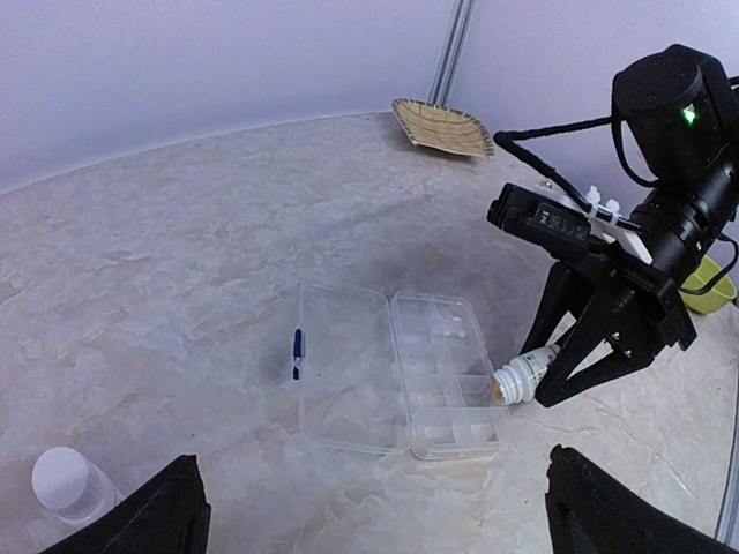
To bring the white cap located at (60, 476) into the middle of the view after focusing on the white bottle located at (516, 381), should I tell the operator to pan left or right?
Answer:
Left
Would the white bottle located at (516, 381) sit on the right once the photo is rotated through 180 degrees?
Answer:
No
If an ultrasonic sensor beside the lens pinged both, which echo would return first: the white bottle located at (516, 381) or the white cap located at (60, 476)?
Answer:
The white cap
